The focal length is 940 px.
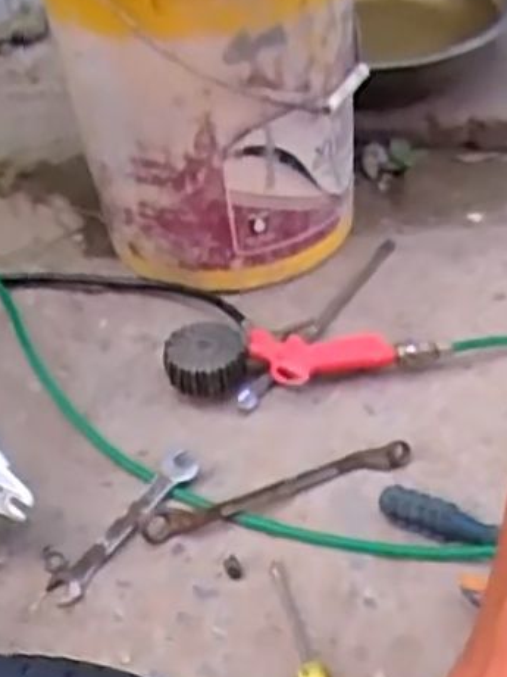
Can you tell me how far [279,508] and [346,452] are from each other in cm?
7.8

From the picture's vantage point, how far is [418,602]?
2.256 ft

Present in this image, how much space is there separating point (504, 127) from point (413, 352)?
46.2 centimetres

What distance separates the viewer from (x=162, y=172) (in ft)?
2.966

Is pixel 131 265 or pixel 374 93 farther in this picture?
pixel 374 93

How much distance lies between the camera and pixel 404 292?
956mm

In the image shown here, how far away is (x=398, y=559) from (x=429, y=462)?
0.346ft

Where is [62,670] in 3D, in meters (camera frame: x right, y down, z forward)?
(-0.104, 0.180, 0.517)

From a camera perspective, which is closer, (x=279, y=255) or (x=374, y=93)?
(x=279, y=255)

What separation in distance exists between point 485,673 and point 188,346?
535 millimetres

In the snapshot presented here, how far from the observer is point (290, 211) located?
36.86 inches

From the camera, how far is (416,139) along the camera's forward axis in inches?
47.68

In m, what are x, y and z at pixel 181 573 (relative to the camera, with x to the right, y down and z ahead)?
(-0.055, 0.180, 0.727)

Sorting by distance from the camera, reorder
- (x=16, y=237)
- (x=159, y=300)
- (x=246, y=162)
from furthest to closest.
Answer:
(x=16, y=237), (x=159, y=300), (x=246, y=162)

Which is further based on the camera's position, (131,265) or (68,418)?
(131,265)

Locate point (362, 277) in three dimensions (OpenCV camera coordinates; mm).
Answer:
(116, -65, 1001)

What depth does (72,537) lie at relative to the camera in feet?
2.517

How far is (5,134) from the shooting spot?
4.276ft

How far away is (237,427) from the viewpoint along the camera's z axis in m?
0.834

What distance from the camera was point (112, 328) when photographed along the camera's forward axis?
96.1 cm

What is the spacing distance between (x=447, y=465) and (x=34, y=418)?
0.372m

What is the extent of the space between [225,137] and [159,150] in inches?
2.50

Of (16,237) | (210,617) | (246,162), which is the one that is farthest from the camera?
(16,237)
